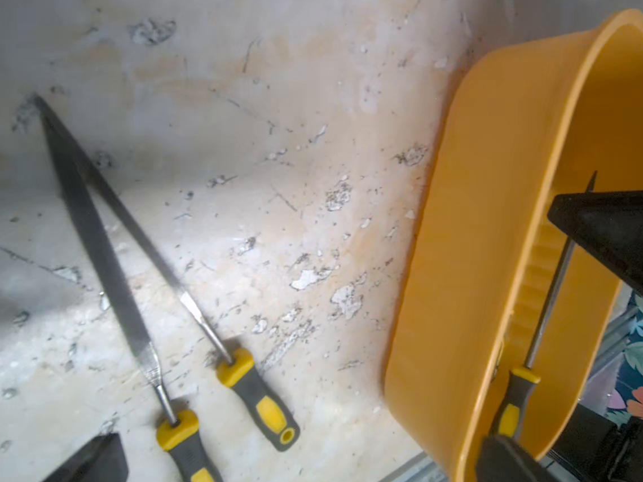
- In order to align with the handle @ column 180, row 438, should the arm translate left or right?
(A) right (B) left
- (B)
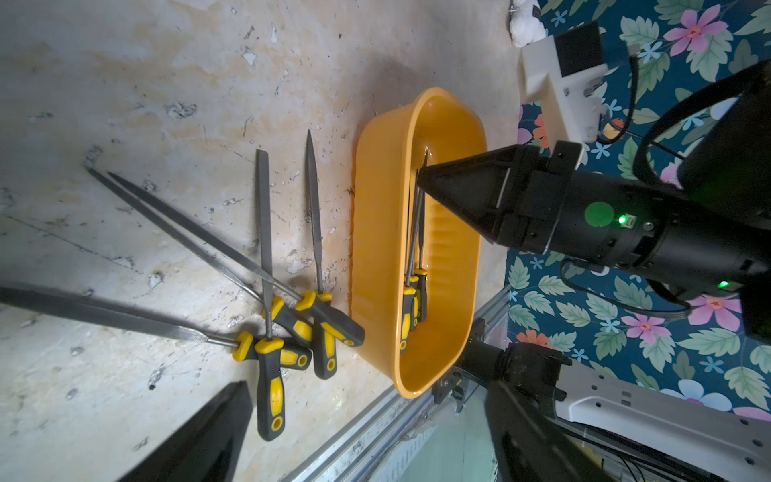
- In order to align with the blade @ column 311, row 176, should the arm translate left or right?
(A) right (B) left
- (B)
